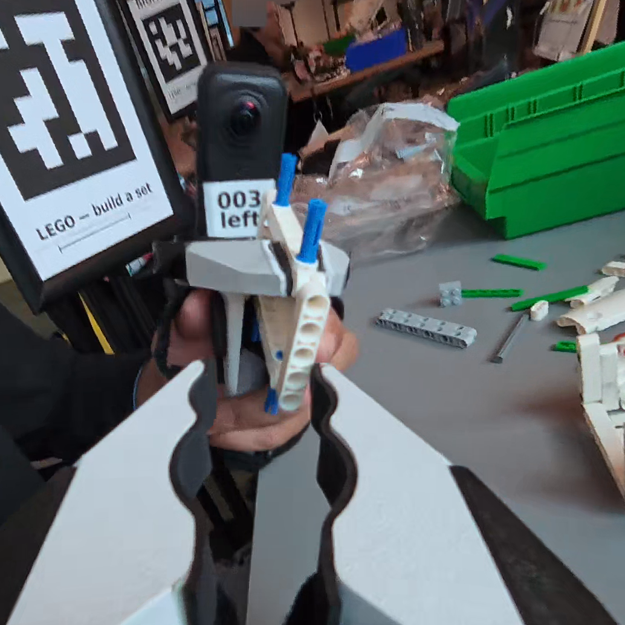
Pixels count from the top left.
In camera coordinates, the plastic bag located at (387, 176) has a depth of 580 millimeters.
Measured from the camera, the farther of point (109, 66) and the framed marker sign located at (3, 89) is point (109, 66).
The depth of point (492, 557) is 72 millimeters.
Point (71, 291) is farther from the camera than the grey beam located at (424, 327) by 108 millimeters.
From the look of it, point (60, 141) is 495 millimeters from the camera.
Between the plastic bag located at (387, 176) and the framed marker sign located at (3, 89), the distance is 374 millimeters.
The distance from point (109, 66) to the grey beam located at (424, 327) is 426 millimeters.
